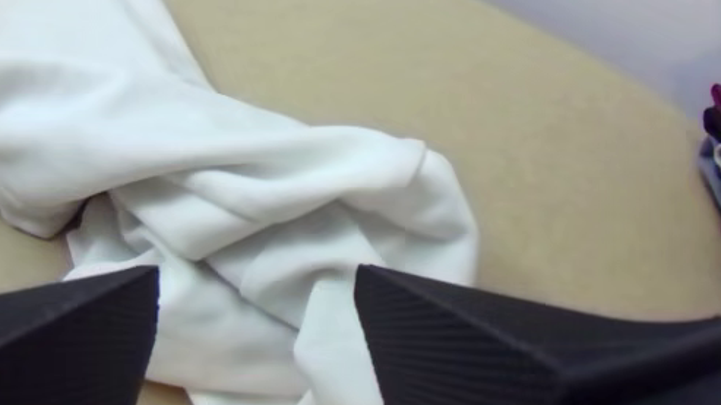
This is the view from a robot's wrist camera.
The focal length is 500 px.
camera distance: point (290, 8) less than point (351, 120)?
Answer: no
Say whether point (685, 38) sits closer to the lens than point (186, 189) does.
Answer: no
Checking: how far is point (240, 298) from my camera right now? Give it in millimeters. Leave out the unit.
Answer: 157
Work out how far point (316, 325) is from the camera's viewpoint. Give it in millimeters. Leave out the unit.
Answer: 143
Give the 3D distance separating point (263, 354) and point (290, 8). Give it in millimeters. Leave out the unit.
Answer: 297
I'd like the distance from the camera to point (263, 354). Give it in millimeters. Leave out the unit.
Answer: 158
